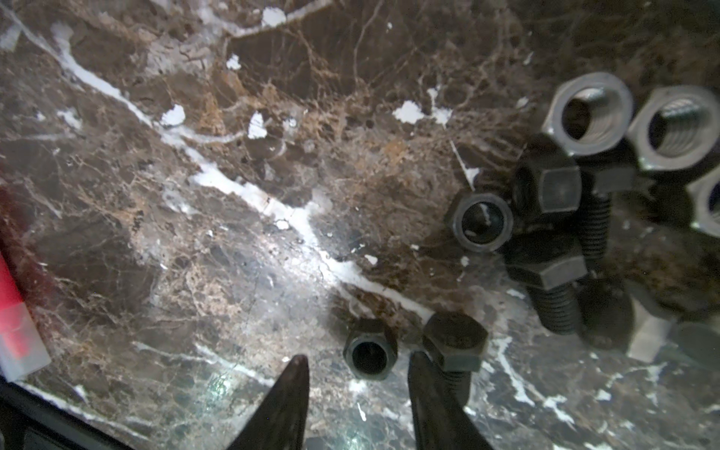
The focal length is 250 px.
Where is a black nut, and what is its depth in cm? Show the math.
Location: (371, 345)
Opposite edges: (347, 341), (396, 357)
Size in pixels = √((396 - 347)² + (357 - 341)²) = 52 px
Actual size ≈ 2.1 cm
Depth = focal length · actual size / size in pixels = 250 · 2.1 / 52 = 10.1 cm
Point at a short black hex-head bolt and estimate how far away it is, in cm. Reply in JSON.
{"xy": [543, 255], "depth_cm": 8.3}
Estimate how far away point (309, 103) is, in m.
0.103
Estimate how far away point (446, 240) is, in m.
0.104
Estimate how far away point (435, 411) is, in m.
0.066
